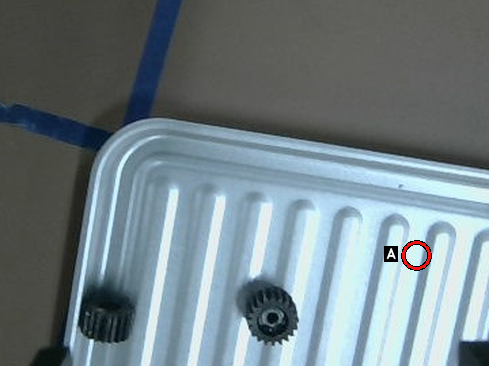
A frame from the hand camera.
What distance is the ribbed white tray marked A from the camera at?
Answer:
271 mm.
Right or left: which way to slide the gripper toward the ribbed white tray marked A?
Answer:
Right.
